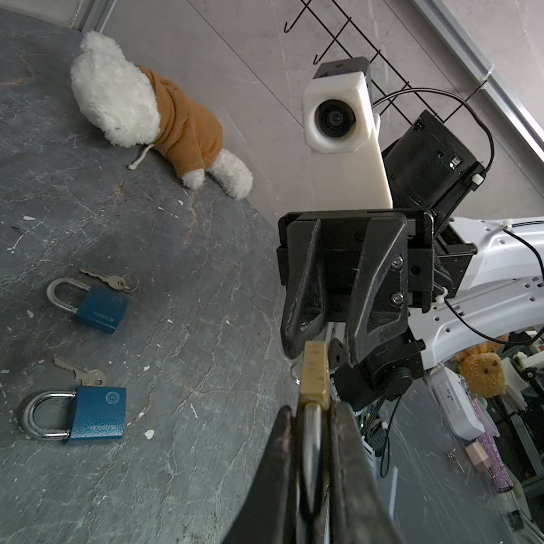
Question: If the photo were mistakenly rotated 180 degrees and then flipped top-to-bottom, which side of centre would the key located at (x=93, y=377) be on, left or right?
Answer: right

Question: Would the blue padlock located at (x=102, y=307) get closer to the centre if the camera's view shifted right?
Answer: no

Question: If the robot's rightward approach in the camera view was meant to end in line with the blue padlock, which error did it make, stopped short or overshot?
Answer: overshot

